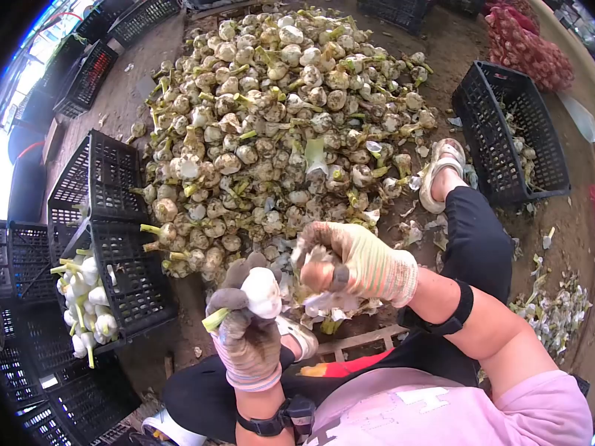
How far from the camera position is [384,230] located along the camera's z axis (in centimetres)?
59.8

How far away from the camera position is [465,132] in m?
0.583

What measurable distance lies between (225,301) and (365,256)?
0.138 metres

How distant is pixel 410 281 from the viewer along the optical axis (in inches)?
7.80

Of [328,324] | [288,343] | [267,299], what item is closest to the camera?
[267,299]

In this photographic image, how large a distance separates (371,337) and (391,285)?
1.419 feet

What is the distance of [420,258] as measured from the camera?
582 mm

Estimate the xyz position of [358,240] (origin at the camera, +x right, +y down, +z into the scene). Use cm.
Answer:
(5.8, 1.7, 21.3)

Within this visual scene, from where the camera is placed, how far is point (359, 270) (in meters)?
0.201

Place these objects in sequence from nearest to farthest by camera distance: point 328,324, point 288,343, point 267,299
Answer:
point 267,299, point 288,343, point 328,324

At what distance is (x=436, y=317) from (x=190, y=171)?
1.717 ft

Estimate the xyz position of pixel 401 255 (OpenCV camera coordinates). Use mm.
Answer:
(109, 34, 221)

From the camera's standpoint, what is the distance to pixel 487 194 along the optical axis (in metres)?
0.558

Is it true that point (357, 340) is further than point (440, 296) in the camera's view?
Yes

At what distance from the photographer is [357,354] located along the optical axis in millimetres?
569

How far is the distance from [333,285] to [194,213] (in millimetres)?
467

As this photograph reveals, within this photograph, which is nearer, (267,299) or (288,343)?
(267,299)

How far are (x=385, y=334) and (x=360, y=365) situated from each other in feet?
0.584

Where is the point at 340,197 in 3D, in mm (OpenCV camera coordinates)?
(114, -68, 593)

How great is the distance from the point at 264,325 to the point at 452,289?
0.217 meters

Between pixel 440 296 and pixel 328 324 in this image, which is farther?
pixel 328 324

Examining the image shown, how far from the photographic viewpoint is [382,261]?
205 mm

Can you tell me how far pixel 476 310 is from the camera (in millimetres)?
186
